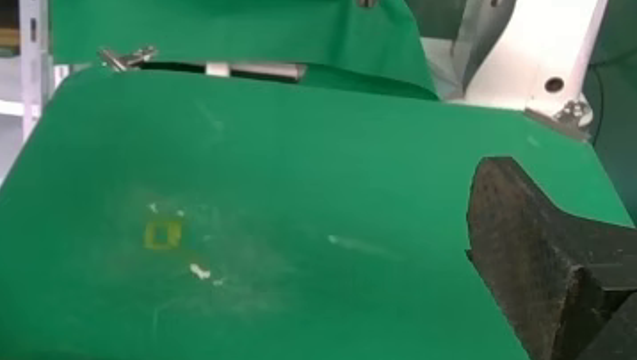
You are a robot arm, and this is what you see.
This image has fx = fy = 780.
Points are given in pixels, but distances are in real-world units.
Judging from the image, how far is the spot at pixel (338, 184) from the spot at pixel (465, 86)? approx 155.4 centimeters
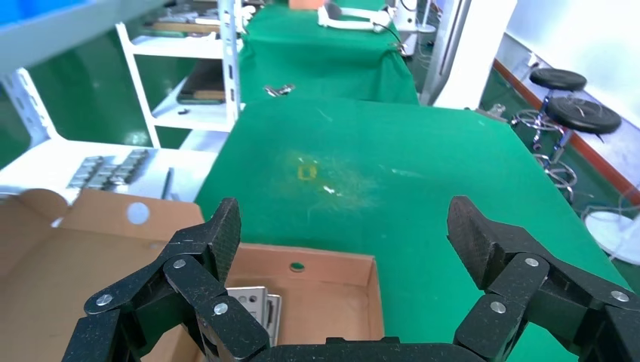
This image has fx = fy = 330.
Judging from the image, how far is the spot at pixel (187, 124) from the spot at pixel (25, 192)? approx 127.6 centimeters
